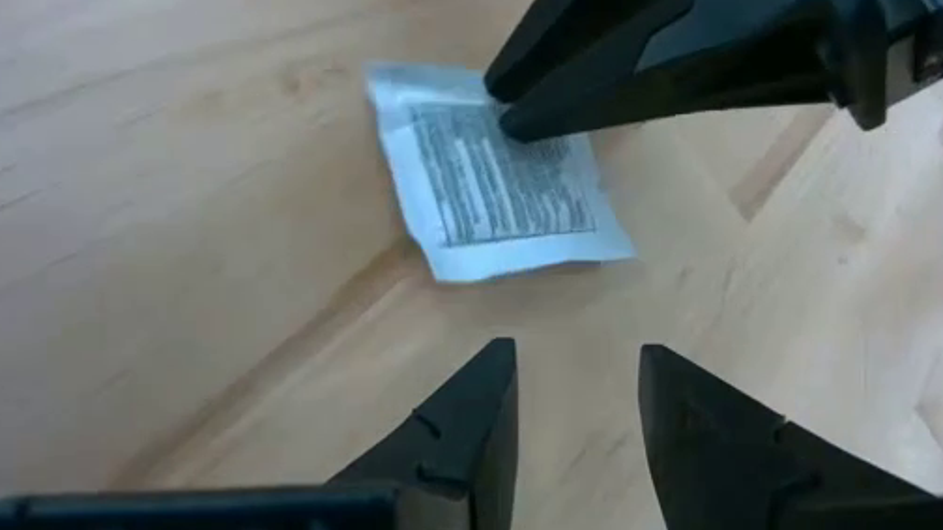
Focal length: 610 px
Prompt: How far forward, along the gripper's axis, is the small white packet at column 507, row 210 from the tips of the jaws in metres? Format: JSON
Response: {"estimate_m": 0.036}

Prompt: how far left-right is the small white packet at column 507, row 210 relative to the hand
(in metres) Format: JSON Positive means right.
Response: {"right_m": -0.015}

